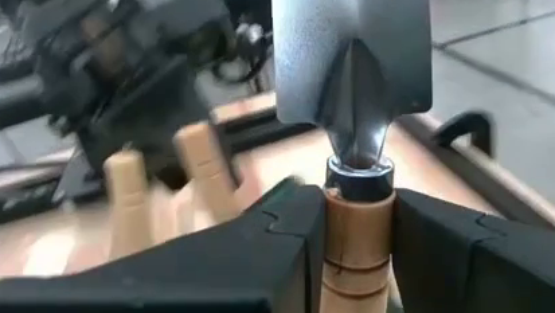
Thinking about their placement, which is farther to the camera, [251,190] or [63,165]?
[63,165]

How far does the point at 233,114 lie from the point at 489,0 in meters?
3.79

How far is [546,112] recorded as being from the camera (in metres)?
2.01

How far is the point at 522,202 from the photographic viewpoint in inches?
14.11

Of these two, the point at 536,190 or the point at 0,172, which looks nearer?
the point at 0,172

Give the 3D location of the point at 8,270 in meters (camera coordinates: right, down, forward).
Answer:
(-0.273, 0.116, 0.476)

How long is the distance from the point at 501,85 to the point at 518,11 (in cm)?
139.6

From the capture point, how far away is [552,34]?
2.77 metres

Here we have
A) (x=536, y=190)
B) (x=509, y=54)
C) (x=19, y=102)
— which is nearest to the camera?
(x=19, y=102)

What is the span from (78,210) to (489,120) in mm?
488

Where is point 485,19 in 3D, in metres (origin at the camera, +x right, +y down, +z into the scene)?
(1.646, -1.082, 3.262)

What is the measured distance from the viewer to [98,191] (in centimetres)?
54.6

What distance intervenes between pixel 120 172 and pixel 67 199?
0.38 metres

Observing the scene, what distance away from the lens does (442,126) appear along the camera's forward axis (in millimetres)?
456

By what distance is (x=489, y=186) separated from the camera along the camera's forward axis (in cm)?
39.0

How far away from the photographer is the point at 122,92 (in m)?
0.32

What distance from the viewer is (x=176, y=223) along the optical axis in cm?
48.0

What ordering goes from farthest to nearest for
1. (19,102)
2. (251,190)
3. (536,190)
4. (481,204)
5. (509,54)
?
(509,54)
(536,190)
(19,102)
(251,190)
(481,204)

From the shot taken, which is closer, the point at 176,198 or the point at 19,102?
the point at 176,198

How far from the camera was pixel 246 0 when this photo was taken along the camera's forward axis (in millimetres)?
910

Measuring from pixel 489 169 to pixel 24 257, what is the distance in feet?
1.59

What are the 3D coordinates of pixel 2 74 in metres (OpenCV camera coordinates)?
(-0.531, -0.160, 0.883)

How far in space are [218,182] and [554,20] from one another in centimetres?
356.2
